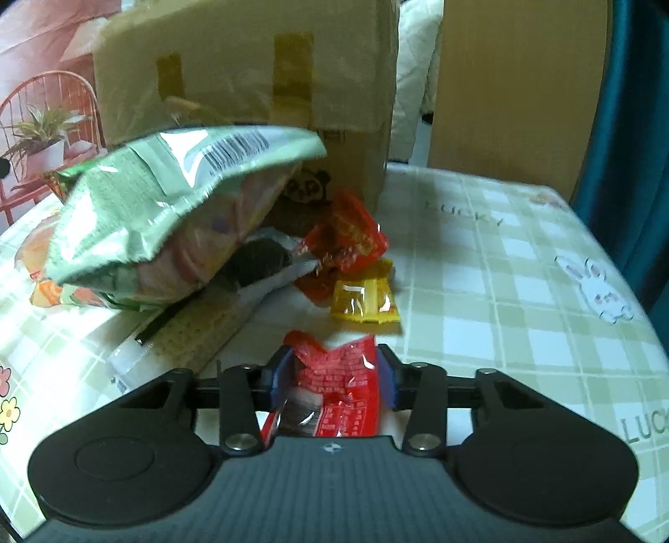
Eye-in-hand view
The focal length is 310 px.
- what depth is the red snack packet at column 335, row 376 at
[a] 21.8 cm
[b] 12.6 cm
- b
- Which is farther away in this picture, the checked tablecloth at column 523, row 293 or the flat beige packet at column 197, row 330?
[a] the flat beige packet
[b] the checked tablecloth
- b
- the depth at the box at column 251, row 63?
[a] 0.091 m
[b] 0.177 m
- b
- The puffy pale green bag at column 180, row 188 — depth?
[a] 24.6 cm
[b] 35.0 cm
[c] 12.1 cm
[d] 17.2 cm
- c
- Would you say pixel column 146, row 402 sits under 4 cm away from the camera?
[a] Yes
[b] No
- b
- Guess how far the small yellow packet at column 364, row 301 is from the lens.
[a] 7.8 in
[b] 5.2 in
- a
